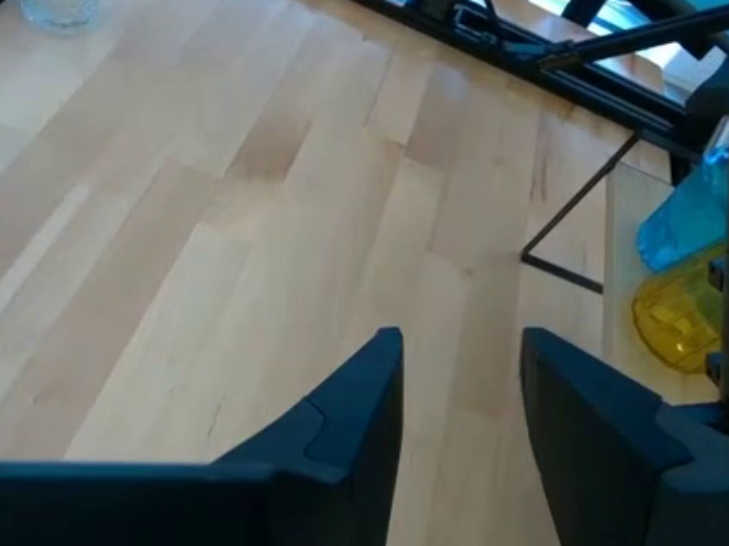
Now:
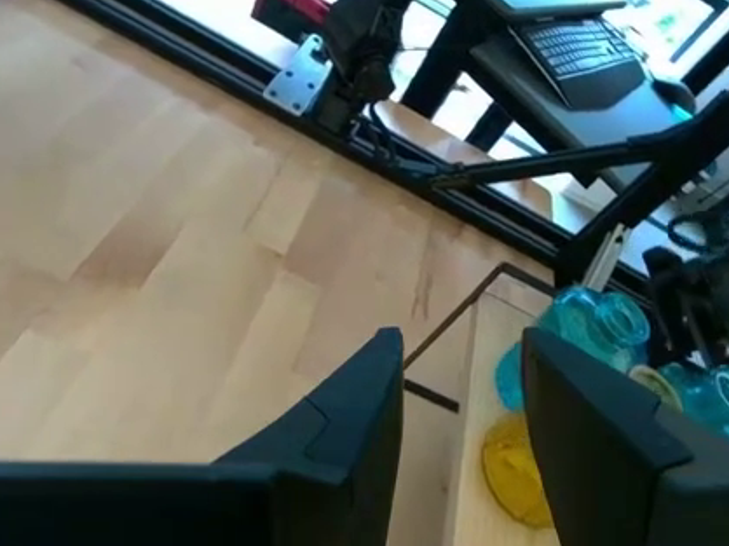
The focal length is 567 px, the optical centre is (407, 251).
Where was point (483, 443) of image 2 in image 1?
[633, 299]
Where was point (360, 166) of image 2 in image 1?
[465, 53]
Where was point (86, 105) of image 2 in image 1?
[207, 14]
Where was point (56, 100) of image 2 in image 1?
[181, 12]
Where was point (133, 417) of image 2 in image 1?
[298, 294]
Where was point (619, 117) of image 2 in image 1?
out of view
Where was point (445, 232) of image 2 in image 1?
[556, 114]
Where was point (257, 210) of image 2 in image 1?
[375, 103]
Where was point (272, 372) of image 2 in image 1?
[410, 253]
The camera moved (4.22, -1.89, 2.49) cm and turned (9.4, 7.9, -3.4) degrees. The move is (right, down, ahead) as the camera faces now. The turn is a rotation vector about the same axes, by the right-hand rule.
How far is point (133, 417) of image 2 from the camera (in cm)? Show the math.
In image 1: (298, 294)
Lens distortion: small
Without the rotation = (298, 294) rotated by (-9.4, -7.9, 3.4) degrees = (205, 384)
Disparity in x = 205 - 133 = 72 px
Pixels from centre = 205 - 407 = -202 px
Depth = (focal length * move right - pixels from centre * move ahead) / disparity = (567 * 4.22 - (-202) * 2.49) / 72 = (2392.74 - (-502.98)) / 72 = 2895.72 / 72 = 40.2 cm
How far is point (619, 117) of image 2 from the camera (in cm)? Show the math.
In image 1: out of view, so can't triangulate
Depth ≈ 106.4 cm
